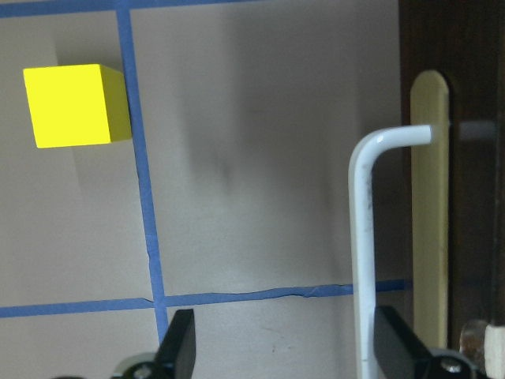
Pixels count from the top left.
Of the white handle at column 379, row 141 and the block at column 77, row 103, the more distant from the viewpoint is the block.
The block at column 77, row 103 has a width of 7 cm.
